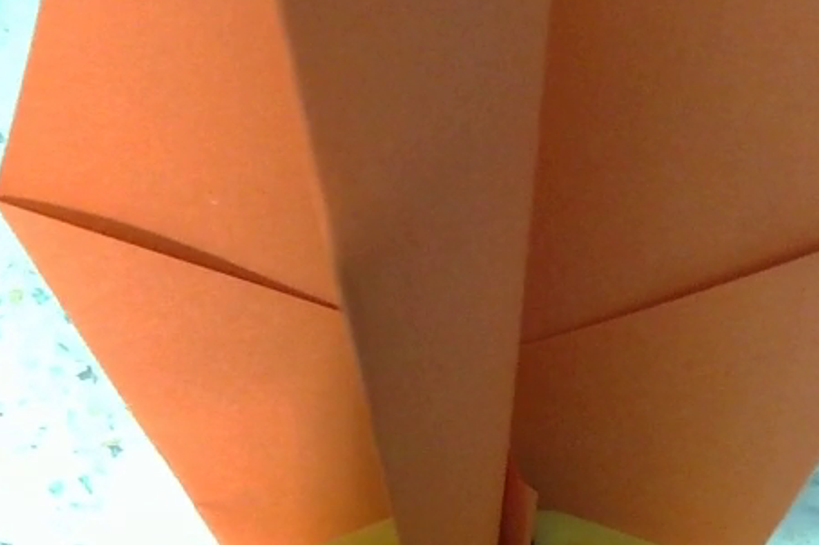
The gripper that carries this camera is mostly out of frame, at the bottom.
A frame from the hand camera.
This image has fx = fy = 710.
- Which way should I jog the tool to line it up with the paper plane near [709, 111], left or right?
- Hmm, right.
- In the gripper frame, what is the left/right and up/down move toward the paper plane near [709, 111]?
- It's 2.3 cm right and 5.5 cm up.
